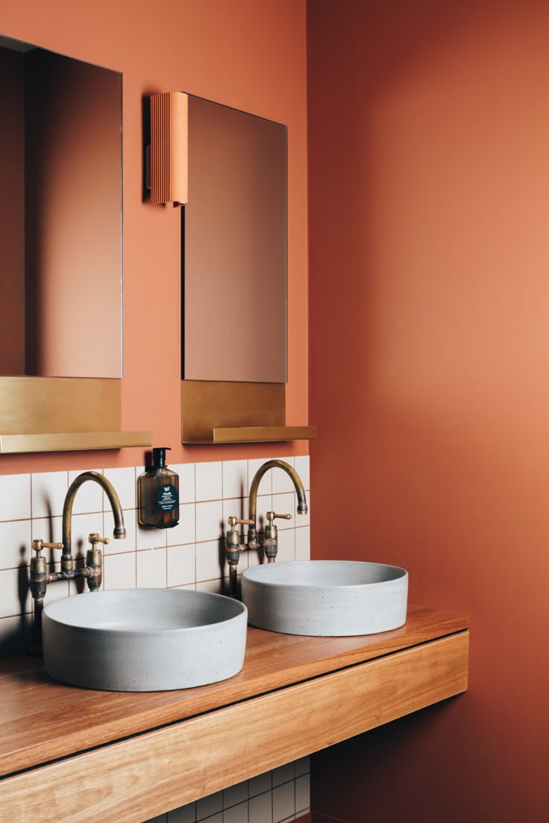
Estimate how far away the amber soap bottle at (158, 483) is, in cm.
211.1
